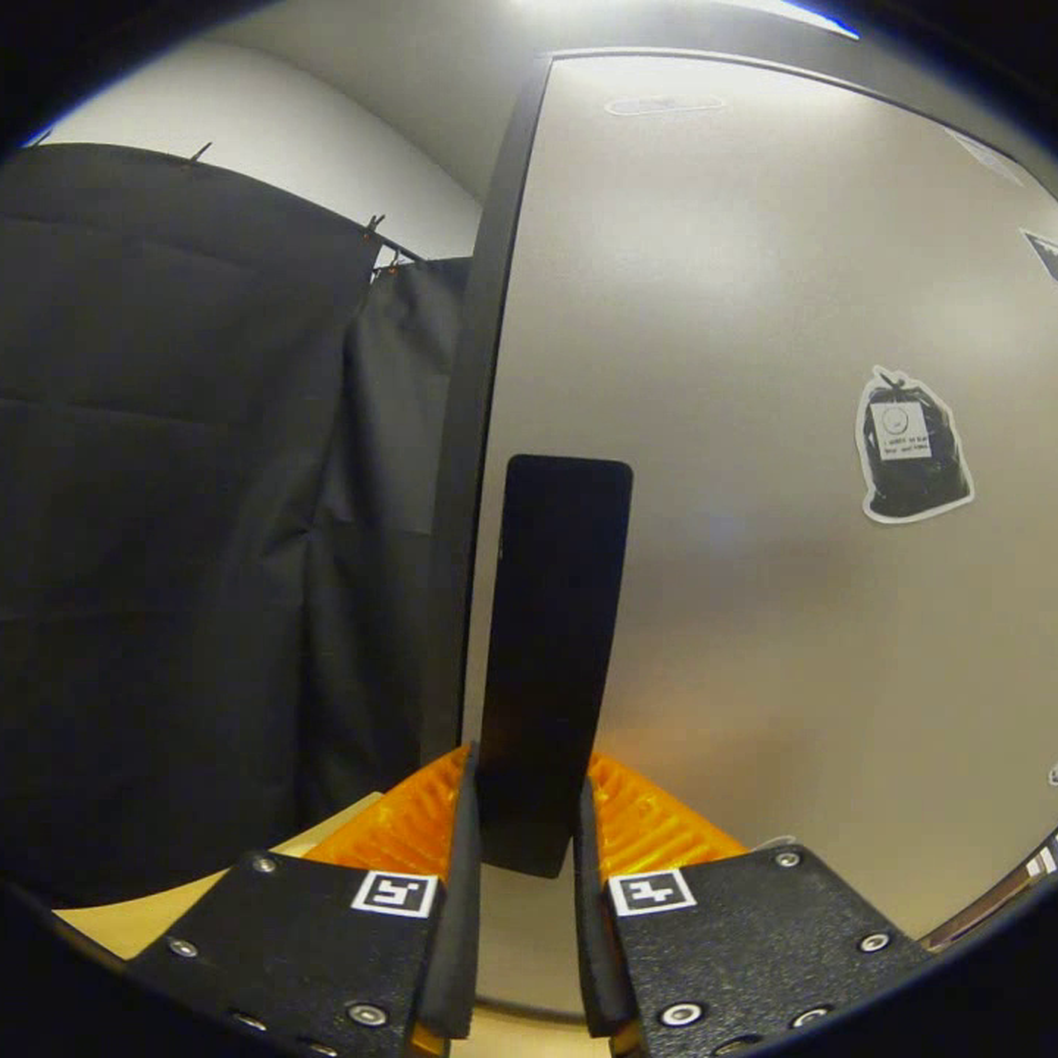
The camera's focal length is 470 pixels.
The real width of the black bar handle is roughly 32 mm.
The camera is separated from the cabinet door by 137 mm.
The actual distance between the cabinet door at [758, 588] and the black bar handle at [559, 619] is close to 69 mm.
